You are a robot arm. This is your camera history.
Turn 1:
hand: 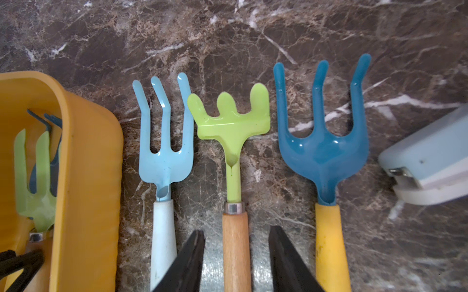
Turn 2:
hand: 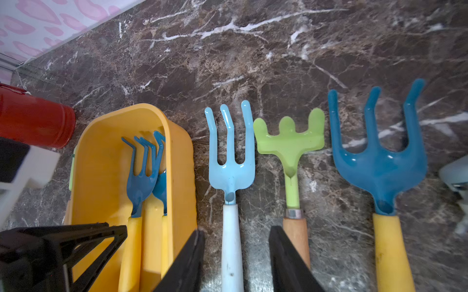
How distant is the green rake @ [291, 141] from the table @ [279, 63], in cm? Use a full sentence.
The 3D distance between the table @ [279, 63] and the green rake @ [291, 141] comes to 9.8 cm.
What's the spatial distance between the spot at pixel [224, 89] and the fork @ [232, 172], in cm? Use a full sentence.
The distance separating the spot at pixel [224, 89] and the fork @ [232, 172] is roughly 11.0 cm.
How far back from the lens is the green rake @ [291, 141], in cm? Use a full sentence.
The estimated depth of the green rake @ [291, 141] from the camera is 18.5 cm.
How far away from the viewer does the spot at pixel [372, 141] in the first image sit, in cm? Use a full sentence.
From where the picture was taken, the spot at pixel [372, 141] in the first image is about 14.2 cm away.
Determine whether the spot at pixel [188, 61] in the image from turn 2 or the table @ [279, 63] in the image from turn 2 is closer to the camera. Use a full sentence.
Checking the spot at pixel [188, 61] in the image from turn 2 against the table @ [279, 63] in the image from turn 2, the one with less depth is the table @ [279, 63] in the image from turn 2.
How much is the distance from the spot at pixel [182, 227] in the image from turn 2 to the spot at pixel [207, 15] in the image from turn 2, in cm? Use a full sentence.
A string stretched from the spot at pixel [182, 227] in the image from turn 2 to the spot at pixel [207, 15] in the image from turn 2 would measure 29.3 cm.
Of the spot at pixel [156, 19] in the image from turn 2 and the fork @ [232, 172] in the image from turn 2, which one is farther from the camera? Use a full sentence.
Of the fork @ [232, 172] in the image from turn 2 and the spot at pixel [156, 19] in the image from turn 2, the more remote from the camera is the spot at pixel [156, 19] in the image from turn 2.
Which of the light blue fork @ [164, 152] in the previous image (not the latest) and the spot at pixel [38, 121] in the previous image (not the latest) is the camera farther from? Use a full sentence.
Checking the light blue fork @ [164, 152] in the previous image (not the latest) against the spot at pixel [38, 121] in the previous image (not the latest), the farther from the camera turns out to be the spot at pixel [38, 121] in the previous image (not the latest).
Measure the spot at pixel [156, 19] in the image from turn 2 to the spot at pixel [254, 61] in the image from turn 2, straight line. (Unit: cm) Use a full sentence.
A straight line from the spot at pixel [156, 19] in the image from turn 2 to the spot at pixel [254, 61] in the image from turn 2 would be 22.4 cm long.
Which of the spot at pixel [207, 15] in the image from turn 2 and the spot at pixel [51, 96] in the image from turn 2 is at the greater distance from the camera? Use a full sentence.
Given the spot at pixel [207, 15] in the image from turn 2 and the spot at pixel [51, 96] in the image from turn 2, the farther one from the lens is the spot at pixel [51, 96] in the image from turn 2.
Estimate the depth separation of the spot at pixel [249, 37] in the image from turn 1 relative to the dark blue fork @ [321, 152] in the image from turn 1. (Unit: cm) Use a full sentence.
The distance from the camera to the spot at pixel [249, 37] in the image from turn 1 exceeds that to the dark blue fork @ [321, 152] in the image from turn 1 by 2.7 cm.
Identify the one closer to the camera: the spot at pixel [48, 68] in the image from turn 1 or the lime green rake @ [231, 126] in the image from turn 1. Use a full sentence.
Weighing the spot at pixel [48, 68] in the image from turn 1 against the lime green rake @ [231, 126] in the image from turn 1 for camera distance, the nearer is the lime green rake @ [231, 126] in the image from turn 1.
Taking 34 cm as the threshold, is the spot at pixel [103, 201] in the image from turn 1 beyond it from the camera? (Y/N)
N
